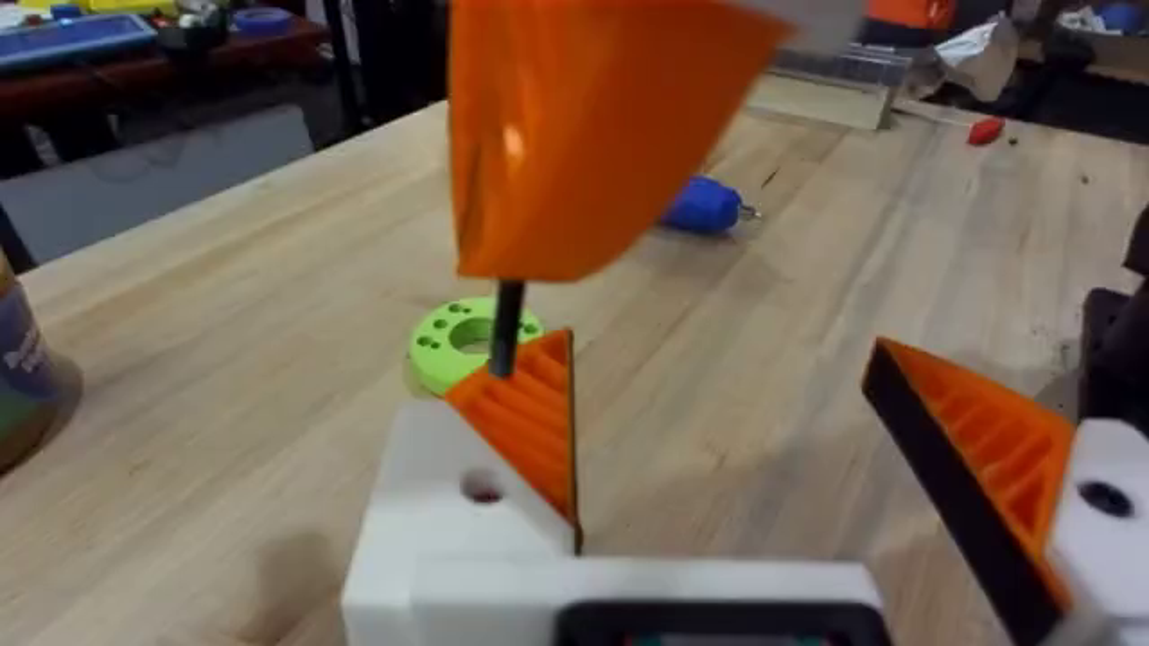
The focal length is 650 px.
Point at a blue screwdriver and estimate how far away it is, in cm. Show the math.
Location: (708, 209)
Endpoints: (704, 234), (721, 183)
Apparent span = sqrt((721 - 704)^2 + (234 - 183)^2) = 54 px
Actual span: about 4.4 cm
Distance from the camera = focal length * actual span / apparent span = 650 * 4.4 / 54 = 53.0 cm
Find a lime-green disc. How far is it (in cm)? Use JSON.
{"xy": [449, 356], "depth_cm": 40.9}
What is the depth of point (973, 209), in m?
0.621
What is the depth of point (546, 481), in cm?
14.6
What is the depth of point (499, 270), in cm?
9.1
